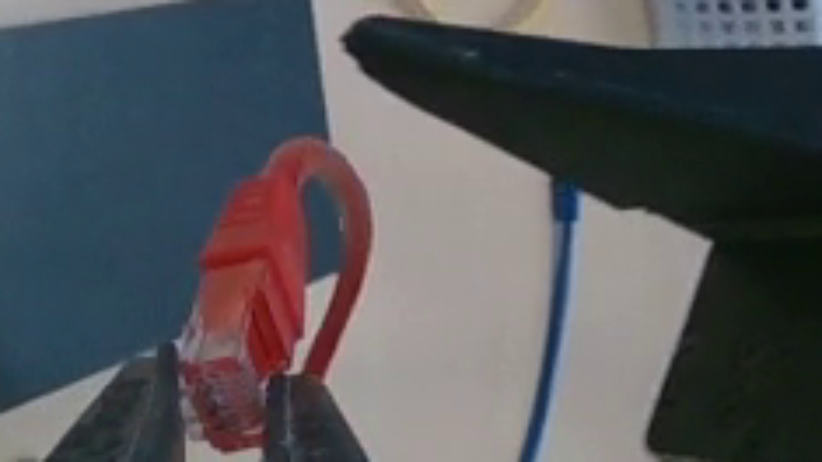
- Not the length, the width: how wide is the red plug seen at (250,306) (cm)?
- The real width of the red plug seen at (250,306) is roughly 1.2 centimetres.
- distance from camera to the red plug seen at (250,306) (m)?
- The red plug seen at (250,306) appears at a camera distance of 0.149 metres.
